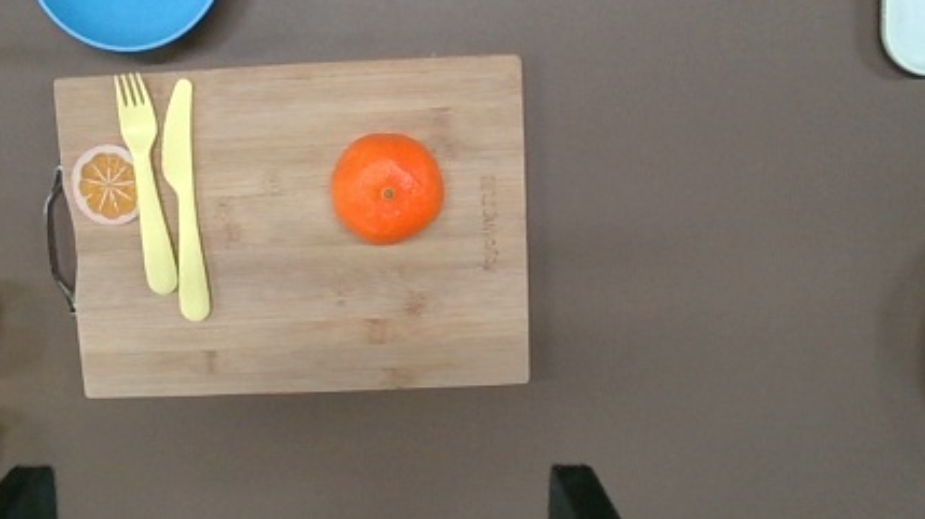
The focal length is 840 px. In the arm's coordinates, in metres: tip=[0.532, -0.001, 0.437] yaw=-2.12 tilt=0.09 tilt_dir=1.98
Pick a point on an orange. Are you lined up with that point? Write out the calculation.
Orange: at (387, 179)
Where the gripper would land: (372, 172)
Error right in the image ≈ 0.009 m
Error up in the image ≈ -0.004 m
Image right, in the arm's axes = (cos(yaw), sin(yaw)) = (cos(-2.12), sin(-2.12)) = (-0.522, -0.853)
Image up, in the arm's axes = (-sin(yaw), cos(yaw)) = (0.853, -0.522)
Move = error right × image right + error up × image up = 0.009 × (-0.522, -0.853) + (-0.004) × (0.853, -0.522) = (-0.008, -0.006) m
Target = tip + move = (0.532, -0.001) + (-0.008, -0.006) = (0.524, -0.007) m
Distance to move = √((-0.008)² + (-0.006)²) = 0.010 m
Lined up (within 0.02 m)? 0.010 < 0.02, so yes
